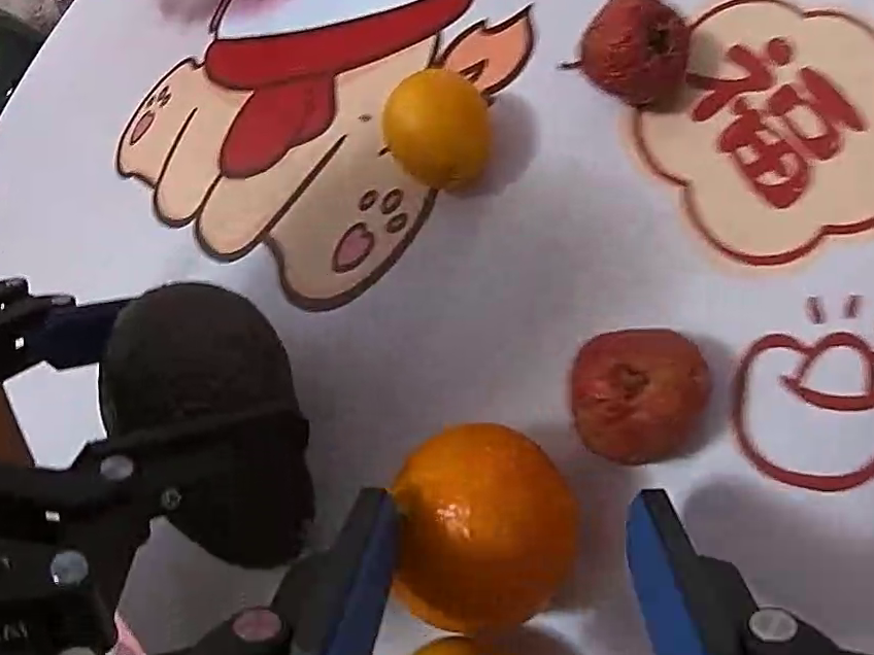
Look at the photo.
**Question:** A point one quarter of the way from the small red fruit seen at (638, 381) toward the large orange seen at (489, 540) lies on which side of the small red fruit seen at (638, 381), left or right?
**Answer:** left

**Question:** In the camera image, the small red fruit seen at (638, 381) is absent from which side of the large orange seen at (489, 540): left or right?
**Answer:** left

